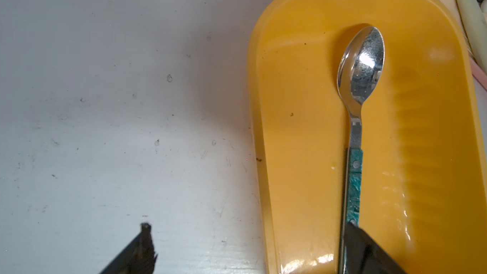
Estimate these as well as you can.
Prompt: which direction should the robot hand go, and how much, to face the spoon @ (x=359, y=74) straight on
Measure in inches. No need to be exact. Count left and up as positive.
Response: -4, +1

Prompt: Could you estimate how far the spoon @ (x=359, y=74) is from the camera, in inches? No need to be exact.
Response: 8

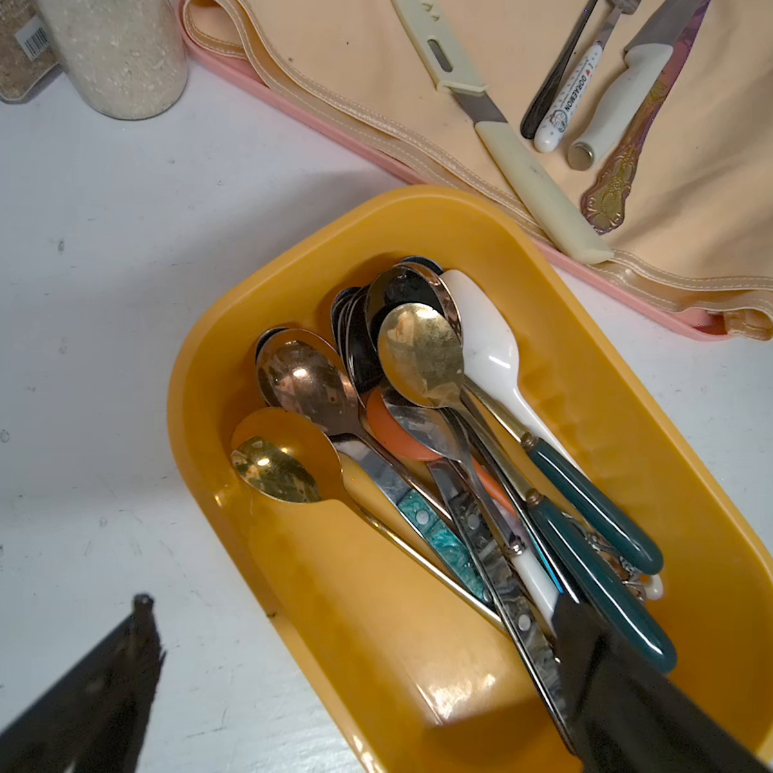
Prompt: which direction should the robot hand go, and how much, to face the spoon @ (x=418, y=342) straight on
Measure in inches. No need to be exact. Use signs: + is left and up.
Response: -1, +0

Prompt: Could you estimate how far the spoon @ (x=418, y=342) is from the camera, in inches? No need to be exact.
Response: 8

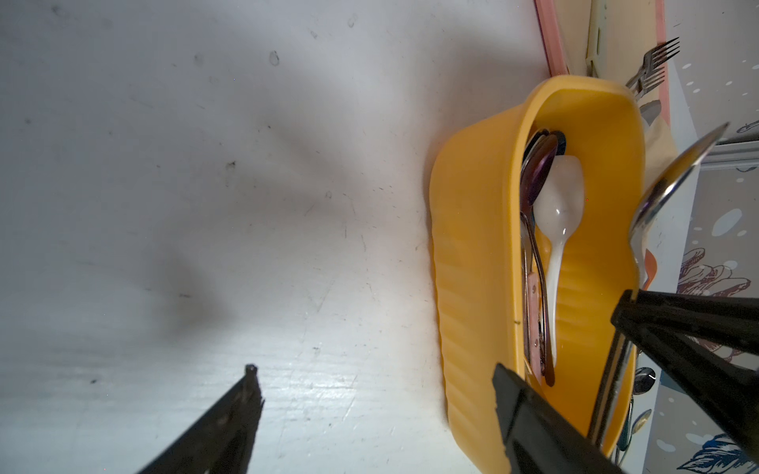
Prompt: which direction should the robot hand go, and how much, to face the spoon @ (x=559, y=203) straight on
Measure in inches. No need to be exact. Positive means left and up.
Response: -6, +0

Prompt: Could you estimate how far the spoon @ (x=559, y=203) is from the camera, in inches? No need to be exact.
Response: 8

